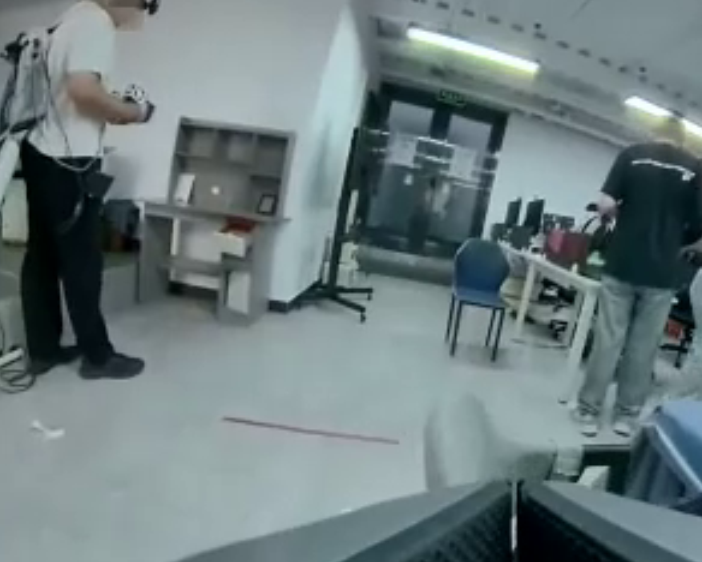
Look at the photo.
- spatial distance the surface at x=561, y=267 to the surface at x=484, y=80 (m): 3.2
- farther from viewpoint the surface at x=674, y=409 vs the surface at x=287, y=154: surface at x=287, y=154
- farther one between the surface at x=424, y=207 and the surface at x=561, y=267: surface at x=424, y=207
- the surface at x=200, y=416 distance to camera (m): 1.6
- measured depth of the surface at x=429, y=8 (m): 3.1
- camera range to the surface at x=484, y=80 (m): 4.2
